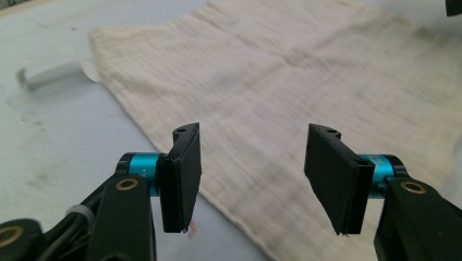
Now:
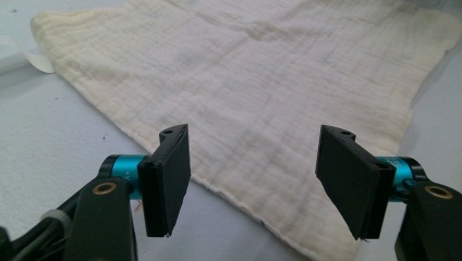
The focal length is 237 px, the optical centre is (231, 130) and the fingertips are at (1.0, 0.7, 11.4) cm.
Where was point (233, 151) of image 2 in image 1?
[255, 182]
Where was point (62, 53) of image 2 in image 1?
[109, 65]
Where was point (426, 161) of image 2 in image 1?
out of view
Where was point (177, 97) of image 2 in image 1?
[208, 117]
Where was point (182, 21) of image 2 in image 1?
[222, 42]
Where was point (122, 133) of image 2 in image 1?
[154, 148]
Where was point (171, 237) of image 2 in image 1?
out of view
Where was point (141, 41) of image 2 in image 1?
[180, 59]
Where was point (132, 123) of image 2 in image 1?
[164, 139]
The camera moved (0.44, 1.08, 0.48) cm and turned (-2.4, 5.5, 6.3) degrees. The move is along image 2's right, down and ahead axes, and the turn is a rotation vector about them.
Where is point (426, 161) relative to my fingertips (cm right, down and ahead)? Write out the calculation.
Match in image 1: out of view, so can't triangulate
Depth by eye ≈ 15.2 cm
Right of the camera ≈ 12.7 cm
Down from the camera ≈ 2.0 cm
Offset = (right, down, depth) − fingertips = (12.7, 2.0, 15.2) − (1.0, 0.7, 11.4) = (11.7, 1.3, 3.8) cm
Between the fingers? no
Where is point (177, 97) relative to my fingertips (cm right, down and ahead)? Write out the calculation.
Match in image 1: (208, 117)
Lens distortion: small
Without the rotation = (208, 117) rotated by (2.4, -5.5, -6.3) degrees = (183, 111)
Parallax in y = 111 − 97 = 14 px
Pixels from centre = 111 − 130 = -19 px
Depth = (focal length × move down − pixels from centre × move ahead) ÷ parallax = (237 × 1.08 − (-19) × 0.48) ÷ 14 = (255.96 − (-9.12)) ÷ 14 = 265.08 ÷ 14 = 18.9 cm
Right of the camera = (x − centre x) × depth ÷ focal length = (177 − 231) × 18.9 ÷ 237 = -4.3 cm
Down from the camera = (y − centre y) × depth ÷ focal length = (97 − 130) × 18.9 ÷ 237 = -2.6 cm
Offset = (right, down, depth) − fingertips = (-4.3, -2.6, 18.9) − (1.0, 0.7, 11.4) = (-5.3, -3.3, 7.5) cm
Between the fingers? no
